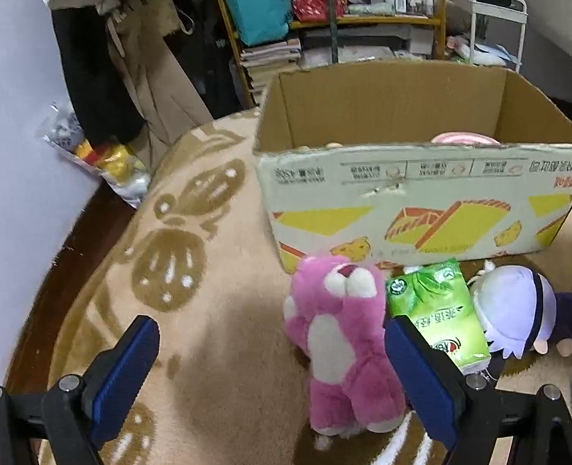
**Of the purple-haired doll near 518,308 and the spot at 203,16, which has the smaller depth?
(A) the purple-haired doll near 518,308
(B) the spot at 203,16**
A

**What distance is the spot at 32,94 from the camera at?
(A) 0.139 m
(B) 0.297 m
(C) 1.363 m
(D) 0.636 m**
D

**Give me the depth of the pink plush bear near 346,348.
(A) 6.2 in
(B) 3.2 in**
A

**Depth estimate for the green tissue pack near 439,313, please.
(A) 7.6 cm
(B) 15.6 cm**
B

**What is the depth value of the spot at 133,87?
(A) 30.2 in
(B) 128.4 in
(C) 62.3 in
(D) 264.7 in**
A

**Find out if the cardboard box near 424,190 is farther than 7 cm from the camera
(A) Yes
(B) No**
A

